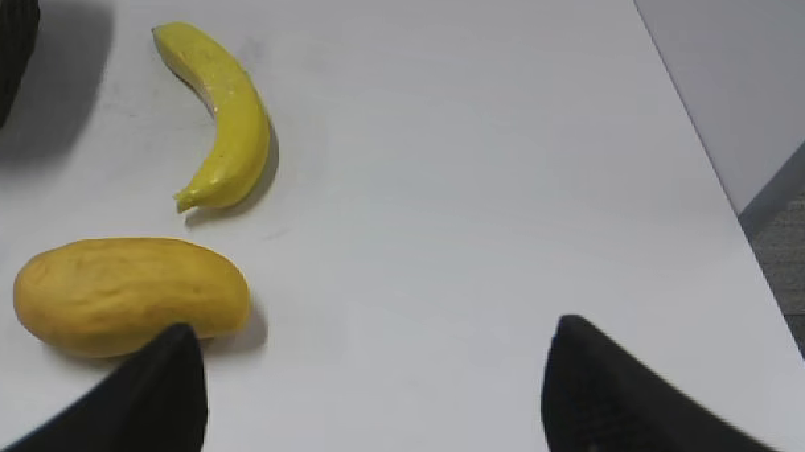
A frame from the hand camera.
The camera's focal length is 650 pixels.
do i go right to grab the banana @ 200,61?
No
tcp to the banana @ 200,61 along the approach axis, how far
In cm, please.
36.0 centimetres
